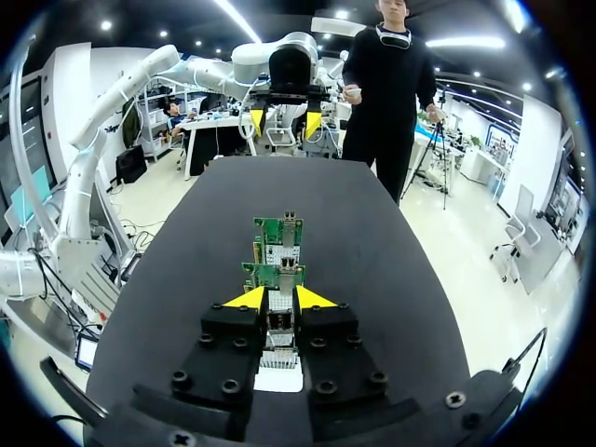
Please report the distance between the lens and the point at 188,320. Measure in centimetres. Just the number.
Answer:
26.8
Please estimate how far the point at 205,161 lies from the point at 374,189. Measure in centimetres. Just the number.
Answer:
233.7
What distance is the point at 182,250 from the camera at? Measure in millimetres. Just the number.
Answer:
398
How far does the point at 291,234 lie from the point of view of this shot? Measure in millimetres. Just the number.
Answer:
255
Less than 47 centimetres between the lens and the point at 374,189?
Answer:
No.
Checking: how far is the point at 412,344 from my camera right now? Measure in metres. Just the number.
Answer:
0.223
